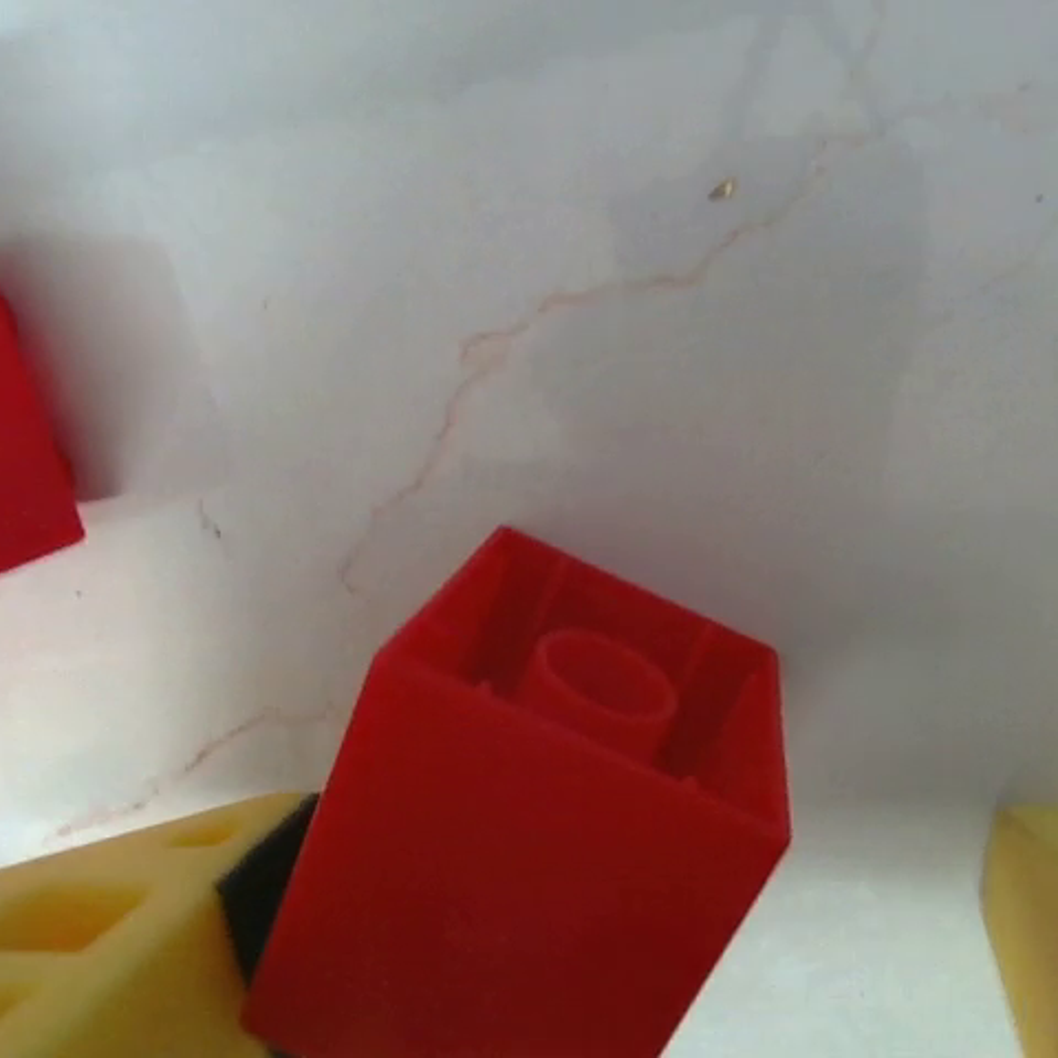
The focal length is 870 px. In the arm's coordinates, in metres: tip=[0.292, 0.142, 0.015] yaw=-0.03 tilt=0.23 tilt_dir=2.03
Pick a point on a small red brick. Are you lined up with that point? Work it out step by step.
Small red brick: at (532, 847)
Going straight down, the gripper lands at: (660, 838)
Offset right in the picture ≈ -0.007 m
Offset up in the picture ≈ 0.019 m
Picture right, in the arm's axes = (cos(yaw), sin(yaw)) = (cos(-0.03), sin(-0.03)) = (1.000, -0.030)
Picture up, in the arm's axes = (-sin(yaw), cos(yaw)) = (0.030, 1.000)
Move = offset right * picture right + offset up * picture up = -0.007 * (1.000, -0.030) + 0.019 * (0.030, 1.000) = (-0.006, 0.019) m
Goal = tip + move = (0.292, 0.142) + (-0.006, 0.019) = (0.286, 0.161) m
Length of the move = sqrt((-0.006)^2 + 0.019^2) = 0.01992 m
Lined up (within 0.02 m)? 0.01992 < 0.02, so yes
